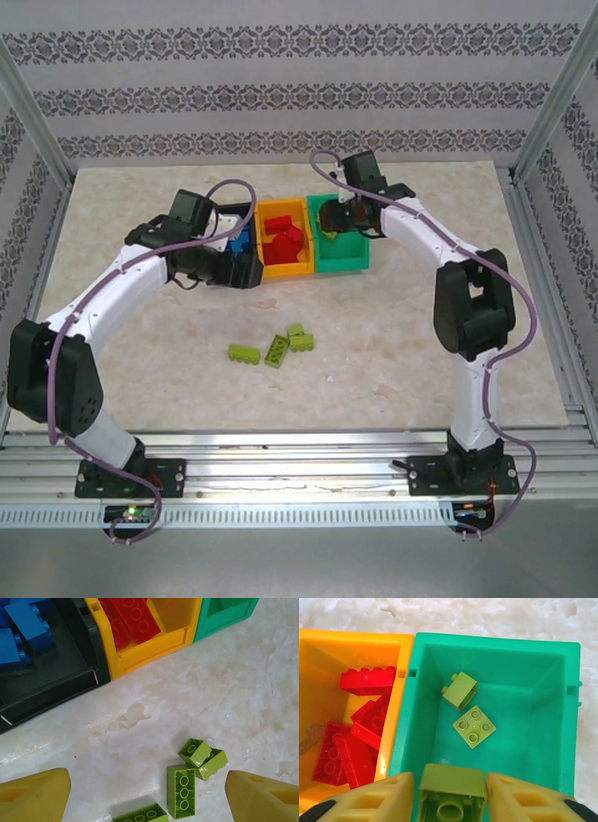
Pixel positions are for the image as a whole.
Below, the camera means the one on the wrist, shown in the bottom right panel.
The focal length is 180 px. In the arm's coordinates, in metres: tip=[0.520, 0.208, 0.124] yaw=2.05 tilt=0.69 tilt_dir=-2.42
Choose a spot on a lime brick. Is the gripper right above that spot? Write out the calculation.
Lime brick: at (452, 782)
Spot straight below the gripper: (449, 781)
Gap right in the picture ~ 0.004 m
Gap up in the picture ~ 0.000 m
Picture right, in the arm's axes = (cos(yaw), sin(yaw)) = (cos(2.05), sin(2.05)) = (-0.461, 0.887)
Picture up, in the arm's axes = (-sin(yaw), cos(yaw)) = (-0.887, -0.461)
Move = gap right * picture right + gap up * picture up = 0.004 * (-0.461, 0.887) + 0.000 * (-0.887, -0.461) = (-0.002, 0.004) m
Target = tip + move = (0.520, 0.208) + (-0.002, 0.004) = (0.518, 0.212) m
Length of the move = sqrt((-0.002)**2 + 0.004**2) = 0.004 m
Lined up (within 0.02 m)? 0.004 < 0.02, so yes
